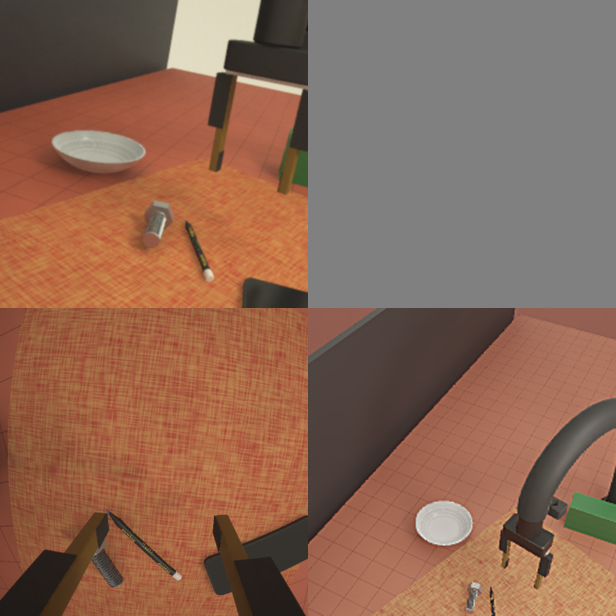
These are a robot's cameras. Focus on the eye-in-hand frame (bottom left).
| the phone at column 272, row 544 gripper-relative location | right 12.7 centimetres, down 7.1 centimetres, forward 7.1 centimetres |
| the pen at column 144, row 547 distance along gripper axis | 6.6 centimetres |
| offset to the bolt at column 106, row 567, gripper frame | left 6.3 centimetres, down 8.6 centimetres, forward 4.9 centimetres |
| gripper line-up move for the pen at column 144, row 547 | left 2.1 centimetres, down 6.6 centimetres |
